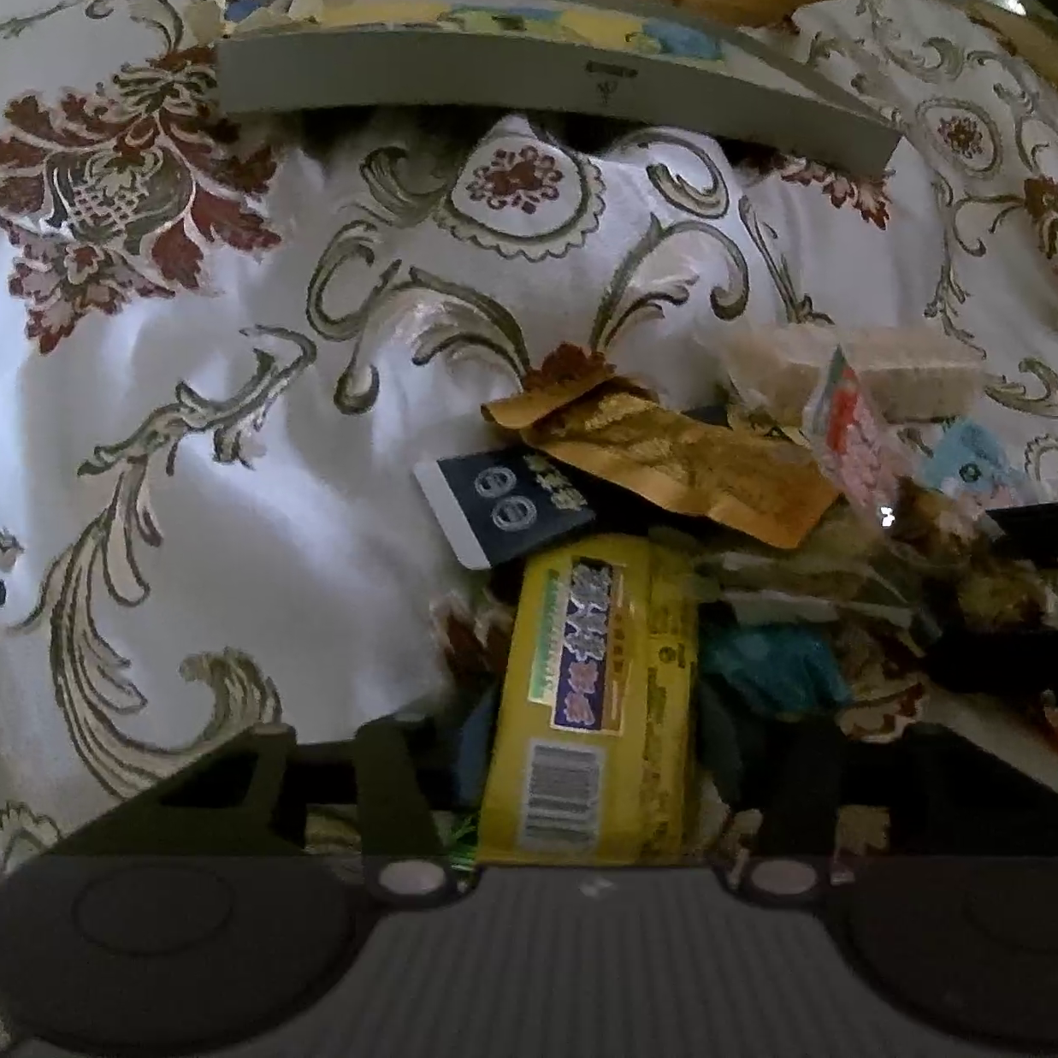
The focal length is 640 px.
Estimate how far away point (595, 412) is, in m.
0.195
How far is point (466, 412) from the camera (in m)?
0.198
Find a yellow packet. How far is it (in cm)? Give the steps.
Position in the image: (591, 743)
Edge pixels: (502, 695), (687, 710)
Size in the image = sqrt((687 - 502)^2 + (710 - 695)^2) = 186 px
Actual size ≈ 4.3 cm
Distance = focal length * actual size / size in the image = 640 * 4.3 / 186 = 14.8 cm
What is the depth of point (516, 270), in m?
0.194
